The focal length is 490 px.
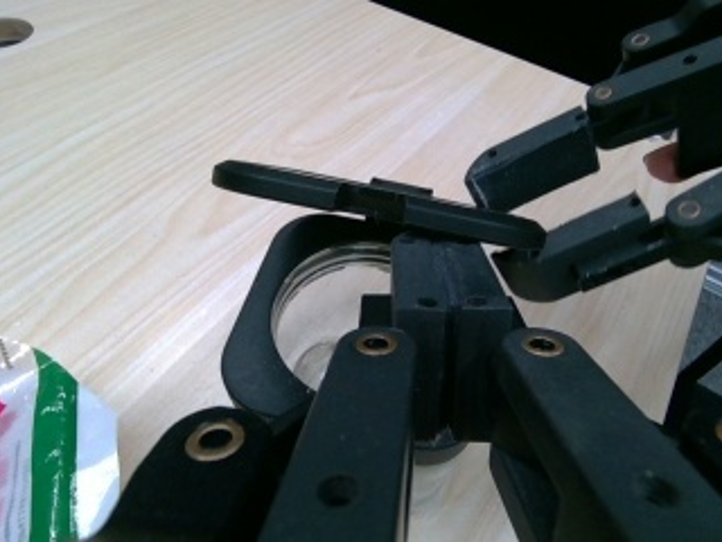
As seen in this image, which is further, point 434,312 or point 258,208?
point 258,208

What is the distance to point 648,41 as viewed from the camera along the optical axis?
14.8 cm

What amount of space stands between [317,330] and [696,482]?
196 mm

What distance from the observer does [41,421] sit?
15.8cm

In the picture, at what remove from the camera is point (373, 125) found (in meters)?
0.344

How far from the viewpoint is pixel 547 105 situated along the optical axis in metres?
0.369

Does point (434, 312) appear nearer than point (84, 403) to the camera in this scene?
Yes

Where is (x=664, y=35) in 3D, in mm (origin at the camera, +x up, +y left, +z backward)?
(74, -95, -146)

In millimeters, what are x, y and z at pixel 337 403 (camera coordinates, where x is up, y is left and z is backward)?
(-16, 3, -62)

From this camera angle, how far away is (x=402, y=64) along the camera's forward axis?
1.299 ft

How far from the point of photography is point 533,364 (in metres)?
0.068

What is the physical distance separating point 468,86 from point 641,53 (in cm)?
24.4

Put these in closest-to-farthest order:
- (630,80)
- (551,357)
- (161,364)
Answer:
(551,357), (630,80), (161,364)

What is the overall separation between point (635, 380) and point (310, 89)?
290mm

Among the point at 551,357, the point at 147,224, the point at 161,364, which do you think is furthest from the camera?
the point at 147,224

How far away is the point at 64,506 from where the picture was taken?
0.461 feet

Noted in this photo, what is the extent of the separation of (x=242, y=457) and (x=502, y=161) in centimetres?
12.2

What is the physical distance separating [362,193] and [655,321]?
0.208 m

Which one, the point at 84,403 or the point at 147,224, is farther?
the point at 147,224

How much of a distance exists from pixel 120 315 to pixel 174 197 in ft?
0.267

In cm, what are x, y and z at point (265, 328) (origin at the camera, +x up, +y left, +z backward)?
(-1.6, 2.6, -13.6)

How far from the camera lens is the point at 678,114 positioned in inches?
5.53

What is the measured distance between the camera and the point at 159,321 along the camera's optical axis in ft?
0.786
